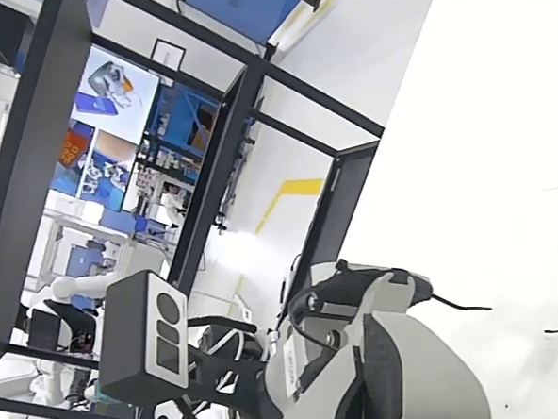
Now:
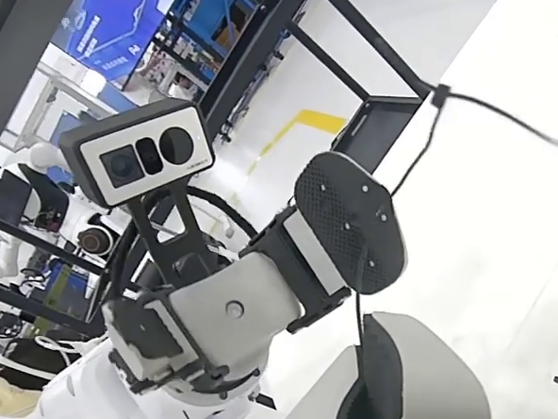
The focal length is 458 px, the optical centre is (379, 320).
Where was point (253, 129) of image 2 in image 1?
[244, 212]
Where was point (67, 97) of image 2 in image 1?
[73, 232]
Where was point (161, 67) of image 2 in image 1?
[149, 182]
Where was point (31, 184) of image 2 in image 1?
[59, 315]
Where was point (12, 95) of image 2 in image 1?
[28, 242]
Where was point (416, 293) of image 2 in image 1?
hidden
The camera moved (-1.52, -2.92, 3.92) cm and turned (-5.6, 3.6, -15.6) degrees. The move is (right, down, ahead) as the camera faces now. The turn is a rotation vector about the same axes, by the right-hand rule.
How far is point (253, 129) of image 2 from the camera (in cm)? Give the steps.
Same point in image 1: (244, 212)
Lens distortion: small
Corrected for the turn = (244, 212) rotated by (5.6, -3.6, 15.6) degrees = (250, 123)
Shift in y = 123 - 129 = -6 px, too small to triangulate
Estimated depth ≈ 355.5 cm
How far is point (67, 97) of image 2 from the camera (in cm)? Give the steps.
Same point in image 1: (73, 232)
Lens distortion: too large to triangulate
Estimated depth ≈ 349.5 cm
